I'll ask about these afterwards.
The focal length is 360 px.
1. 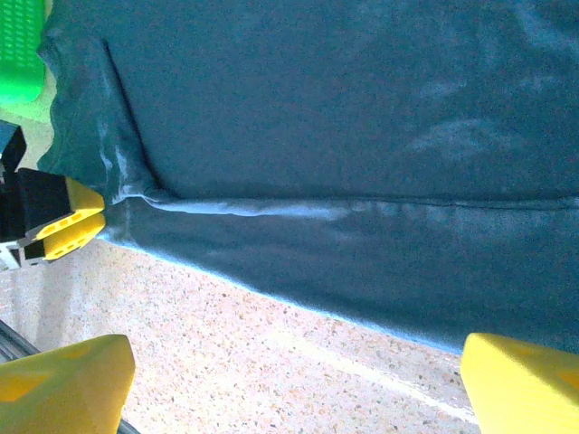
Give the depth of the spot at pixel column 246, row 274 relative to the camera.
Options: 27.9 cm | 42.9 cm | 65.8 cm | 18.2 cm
27.9 cm
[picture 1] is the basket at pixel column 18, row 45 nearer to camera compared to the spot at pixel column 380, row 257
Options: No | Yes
No
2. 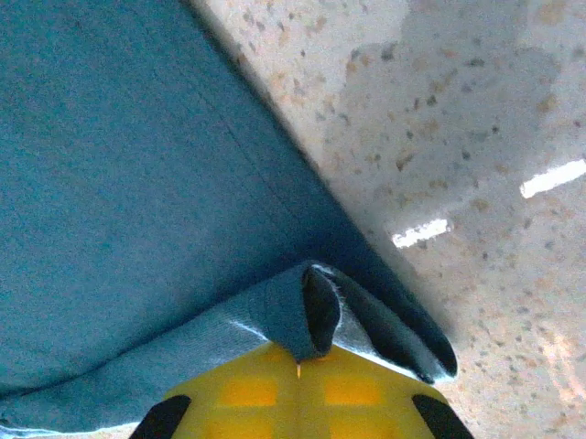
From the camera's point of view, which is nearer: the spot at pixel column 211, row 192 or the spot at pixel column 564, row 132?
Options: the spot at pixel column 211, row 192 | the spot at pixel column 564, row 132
the spot at pixel column 564, row 132
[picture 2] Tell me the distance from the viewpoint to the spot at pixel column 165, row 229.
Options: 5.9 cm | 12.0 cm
12.0 cm
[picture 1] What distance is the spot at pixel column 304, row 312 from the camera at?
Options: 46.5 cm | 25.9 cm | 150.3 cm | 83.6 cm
25.9 cm
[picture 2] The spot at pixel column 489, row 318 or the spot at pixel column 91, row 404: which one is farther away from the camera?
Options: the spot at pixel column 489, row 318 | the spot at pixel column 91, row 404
the spot at pixel column 91, row 404
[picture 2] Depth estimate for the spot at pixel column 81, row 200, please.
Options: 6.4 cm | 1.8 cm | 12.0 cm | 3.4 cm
12.0 cm
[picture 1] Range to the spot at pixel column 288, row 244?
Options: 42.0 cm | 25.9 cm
25.9 cm
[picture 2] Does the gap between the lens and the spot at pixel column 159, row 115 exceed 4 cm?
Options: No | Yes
Yes
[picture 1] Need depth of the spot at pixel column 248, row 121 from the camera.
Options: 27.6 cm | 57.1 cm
27.6 cm
